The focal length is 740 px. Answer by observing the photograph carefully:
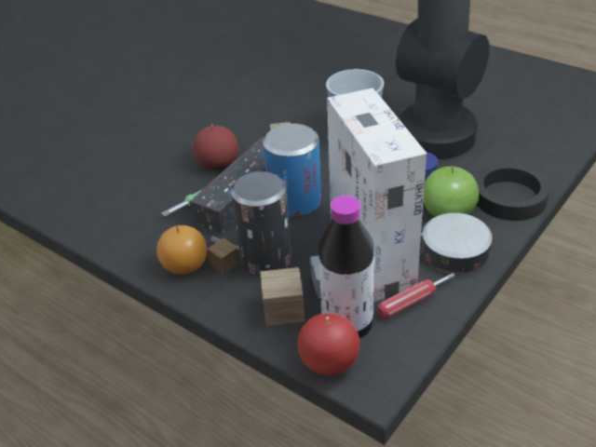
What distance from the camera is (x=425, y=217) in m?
1.01

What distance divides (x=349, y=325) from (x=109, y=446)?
102.9 cm

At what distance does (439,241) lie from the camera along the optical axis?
36.15 inches

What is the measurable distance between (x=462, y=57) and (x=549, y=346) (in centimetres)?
100.7

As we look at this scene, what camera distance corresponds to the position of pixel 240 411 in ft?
5.52

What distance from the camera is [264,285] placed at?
0.86 meters

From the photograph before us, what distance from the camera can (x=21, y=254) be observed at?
213.9 cm

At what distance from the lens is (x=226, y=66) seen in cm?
137.3

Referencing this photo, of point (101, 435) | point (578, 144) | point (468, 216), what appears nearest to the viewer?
point (468, 216)

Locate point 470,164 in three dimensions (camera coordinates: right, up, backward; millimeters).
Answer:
(255, 87, -1098)

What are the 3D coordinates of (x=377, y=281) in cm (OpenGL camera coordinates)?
(9.4, -6.8, -87.3)

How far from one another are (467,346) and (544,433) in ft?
0.90

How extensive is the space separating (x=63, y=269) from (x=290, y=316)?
4.518ft

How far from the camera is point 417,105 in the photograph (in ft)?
3.63

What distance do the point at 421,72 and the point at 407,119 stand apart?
4.12 inches

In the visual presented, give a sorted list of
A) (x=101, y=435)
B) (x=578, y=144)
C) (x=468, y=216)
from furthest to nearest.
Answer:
(x=101, y=435) > (x=578, y=144) > (x=468, y=216)

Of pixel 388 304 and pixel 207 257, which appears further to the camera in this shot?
pixel 207 257

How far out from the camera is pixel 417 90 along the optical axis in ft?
3.58

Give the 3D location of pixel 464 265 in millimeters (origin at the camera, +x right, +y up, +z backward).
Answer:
(203, -52, -908)

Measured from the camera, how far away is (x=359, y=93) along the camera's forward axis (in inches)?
34.47

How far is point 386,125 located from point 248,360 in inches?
12.25
